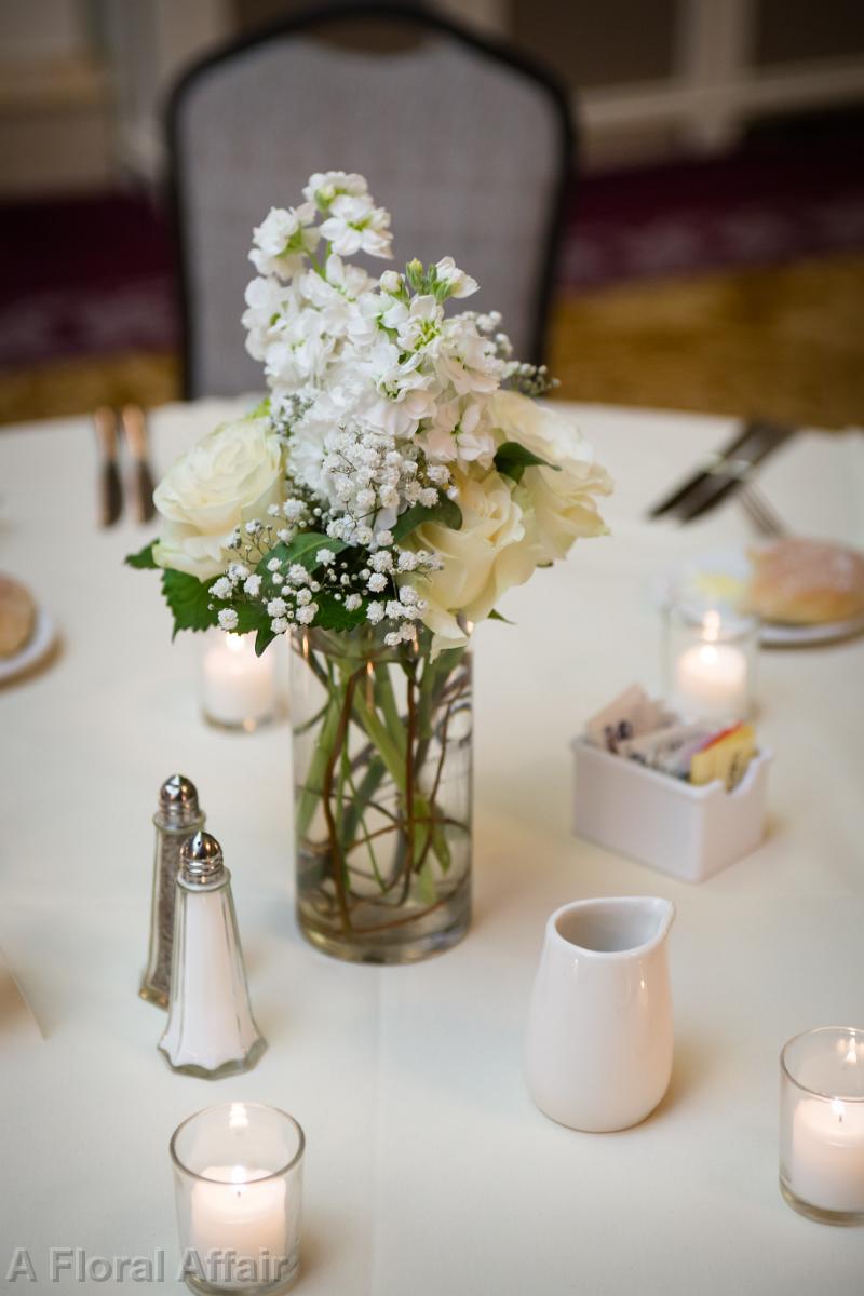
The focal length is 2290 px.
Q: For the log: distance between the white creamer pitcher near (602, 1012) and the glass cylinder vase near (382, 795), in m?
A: I get 0.165 meters.
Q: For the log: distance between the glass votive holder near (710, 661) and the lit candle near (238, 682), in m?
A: I get 0.280 meters.
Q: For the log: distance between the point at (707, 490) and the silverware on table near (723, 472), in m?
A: I get 0.020 meters.
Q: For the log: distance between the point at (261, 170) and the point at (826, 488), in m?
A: I get 0.653 meters.
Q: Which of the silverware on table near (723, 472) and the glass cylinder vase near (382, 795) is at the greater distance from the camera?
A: The silverware on table lies farther out.
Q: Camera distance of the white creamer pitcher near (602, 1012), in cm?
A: Maybe 103.3 centimeters.
